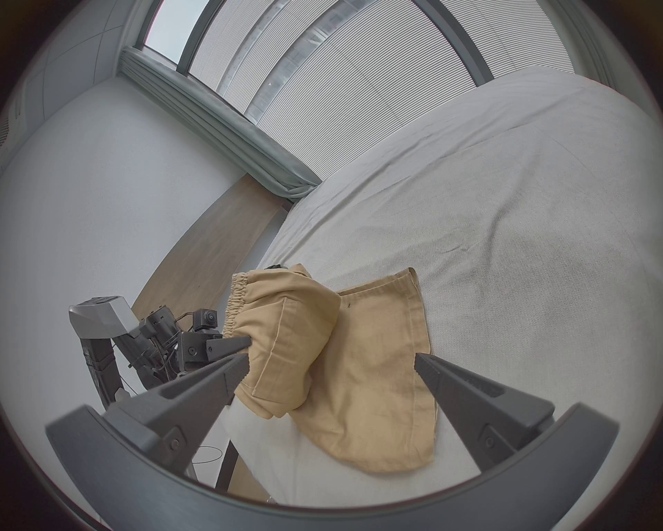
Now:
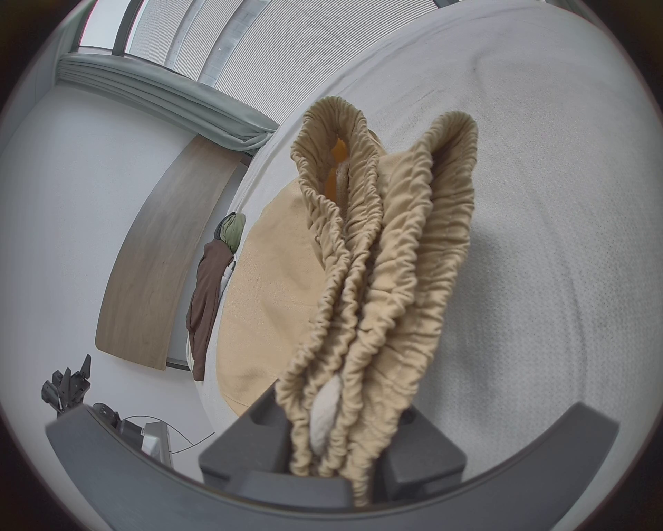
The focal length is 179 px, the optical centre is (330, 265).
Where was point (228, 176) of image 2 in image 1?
[269, 218]
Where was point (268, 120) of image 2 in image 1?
[312, 174]
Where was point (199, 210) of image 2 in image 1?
[239, 245]
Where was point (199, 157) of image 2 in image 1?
[245, 195]
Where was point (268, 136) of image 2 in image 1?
[310, 189]
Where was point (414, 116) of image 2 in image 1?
[442, 266]
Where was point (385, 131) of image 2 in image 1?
[422, 269]
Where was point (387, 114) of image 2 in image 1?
[425, 252]
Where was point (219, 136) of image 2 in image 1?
[266, 180]
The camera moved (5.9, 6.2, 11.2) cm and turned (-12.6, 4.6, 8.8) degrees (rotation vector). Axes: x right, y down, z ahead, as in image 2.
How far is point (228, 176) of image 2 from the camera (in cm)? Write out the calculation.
Match in image 1: (269, 218)
Lens distortion: too large to triangulate
Depth by eye ≈ 102.8 cm
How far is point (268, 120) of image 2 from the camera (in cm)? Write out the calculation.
Match in image 1: (312, 174)
Lens distortion: too large to triangulate
Depth by eye ≈ 97.6 cm
